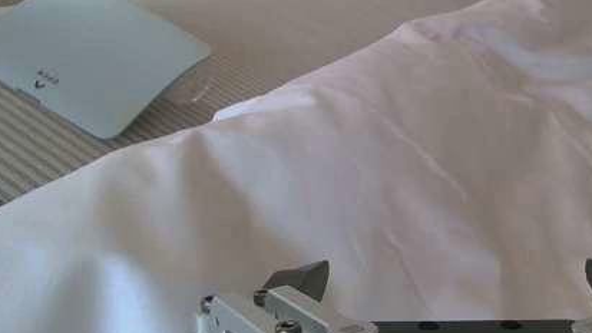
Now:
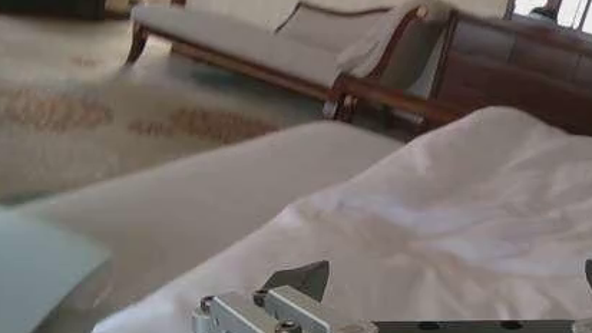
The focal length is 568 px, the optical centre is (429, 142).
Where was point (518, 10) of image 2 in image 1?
out of view
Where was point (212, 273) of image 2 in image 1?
[345, 74]
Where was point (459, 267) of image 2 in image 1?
[576, 118]
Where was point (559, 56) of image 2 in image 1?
out of view
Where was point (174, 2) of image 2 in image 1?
out of view
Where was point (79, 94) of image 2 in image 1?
out of view
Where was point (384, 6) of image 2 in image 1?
out of view
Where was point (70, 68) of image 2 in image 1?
out of view
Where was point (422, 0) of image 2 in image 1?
out of view
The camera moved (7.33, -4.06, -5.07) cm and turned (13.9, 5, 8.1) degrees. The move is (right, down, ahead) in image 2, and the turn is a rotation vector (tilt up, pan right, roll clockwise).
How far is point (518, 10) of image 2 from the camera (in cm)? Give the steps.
In image 1: out of view, so can't triangulate
Estimated depth ≈ 342.4 cm
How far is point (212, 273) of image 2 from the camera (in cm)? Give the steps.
In image 1: (345, 74)
Lens distortion: small
Corrected for the turn = (345, 74) rotated by (-13.9, -5, -8.1) degrees = (294, 229)
Disparity in x = 294 - 212 = 82 px
Pixels from centre = 294 - 429 = -135 px
Depth = (focal length * move right - pixels from centre * move ahead) / disparity = (568 * 7.33 - (-135) * (-5.07)) / 82 = (4163.44 - 684.45) / 82 = 3478.99 / 82 = 42.4 cm
